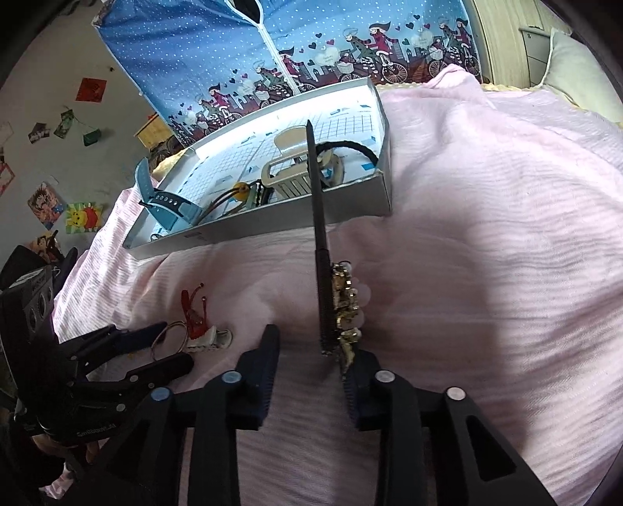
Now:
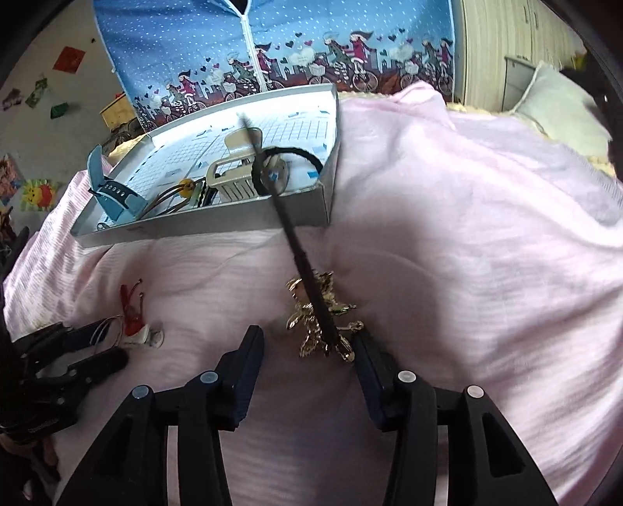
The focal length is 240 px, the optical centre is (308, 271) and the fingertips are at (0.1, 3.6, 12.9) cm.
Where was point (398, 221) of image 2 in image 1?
[459, 204]
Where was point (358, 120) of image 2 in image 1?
[401, 110]
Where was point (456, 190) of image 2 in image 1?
[508, 169]
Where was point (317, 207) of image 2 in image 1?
[378, 195]
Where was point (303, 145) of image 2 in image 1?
[353, 138]
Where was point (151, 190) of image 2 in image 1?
[203, 198]
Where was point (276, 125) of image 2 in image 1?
[320, 124]
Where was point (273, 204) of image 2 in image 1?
[333, 197]
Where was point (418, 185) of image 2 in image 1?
[472, 167]
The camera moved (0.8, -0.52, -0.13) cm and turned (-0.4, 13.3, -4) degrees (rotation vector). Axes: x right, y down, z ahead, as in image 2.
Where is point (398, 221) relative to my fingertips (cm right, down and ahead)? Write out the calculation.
Same point in image 1: (459, 204)
Lens distortion: too large to triangulate
Estimated depth: about 14.4 cm
Right of the camera: about 5.8 cm
Down from the camera: about -3.2 cm
From the fingertips = (right, down, depth) - fingertips = (5.8, -3.2, 14.4) - (0.1, 3.6, 12.9) = (5.7, -6.8, 1.5) cm
Would closing now pinch that exact spot? no
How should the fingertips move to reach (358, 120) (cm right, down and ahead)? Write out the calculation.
Same point in image 1: (401, 110)
Lens distortion: too large to triangulate
Estimated depth: about 22.8 cm
Right of the camera: about 5.7 cm
Down from the camera: about -17.1 cm
From the fingertips = (right, down, depth) - fingertips = (5.7, -17.1, 22.8) - (0.1, 3.6, 12.9) = (5.6, -20.7, 9.9) cm
Would closing now pinch that exact spot? no
